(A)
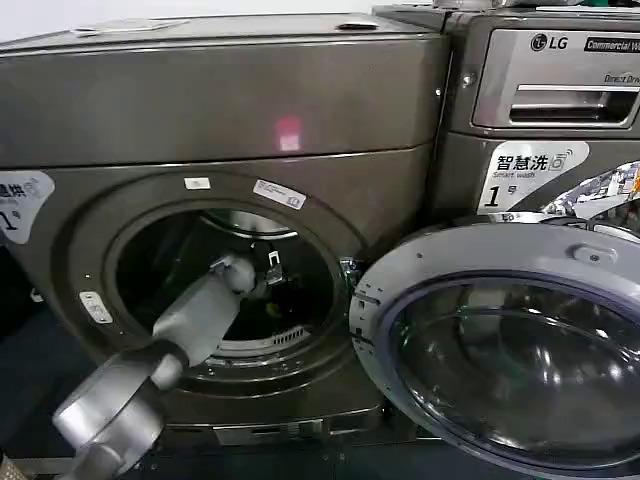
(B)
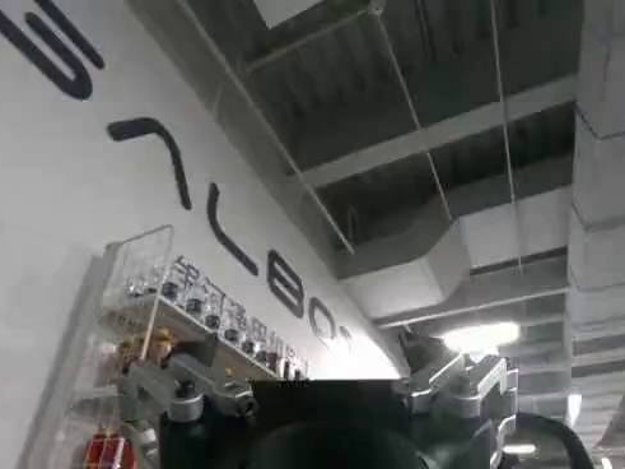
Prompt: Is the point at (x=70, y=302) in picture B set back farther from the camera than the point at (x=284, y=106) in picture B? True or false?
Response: false

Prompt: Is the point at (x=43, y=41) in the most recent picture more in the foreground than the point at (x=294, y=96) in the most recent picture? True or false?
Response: true

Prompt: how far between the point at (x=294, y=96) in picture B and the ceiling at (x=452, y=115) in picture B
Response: It comes to 17.0 in.

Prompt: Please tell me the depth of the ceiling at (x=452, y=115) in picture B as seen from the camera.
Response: About 42.9 in from the camera.

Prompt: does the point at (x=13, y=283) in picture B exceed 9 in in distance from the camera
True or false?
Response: true

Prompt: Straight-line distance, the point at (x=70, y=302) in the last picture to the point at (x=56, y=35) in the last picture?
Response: Somewhere around 14.0 in.

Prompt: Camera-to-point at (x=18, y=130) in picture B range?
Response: Its depth is about 16.4 in.

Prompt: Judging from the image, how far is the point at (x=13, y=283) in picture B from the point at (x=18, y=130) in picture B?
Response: Straight line: 6.7 in.

